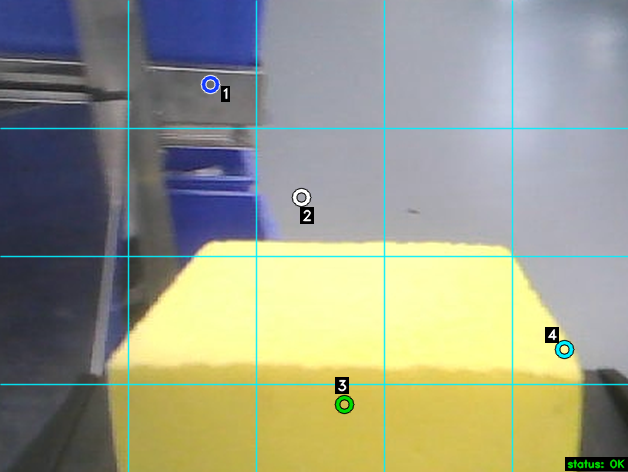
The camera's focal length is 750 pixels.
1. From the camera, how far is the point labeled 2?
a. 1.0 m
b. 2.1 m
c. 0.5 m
b.
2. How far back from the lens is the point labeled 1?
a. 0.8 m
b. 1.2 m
a.
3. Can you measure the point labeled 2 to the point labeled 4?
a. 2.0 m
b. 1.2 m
a.
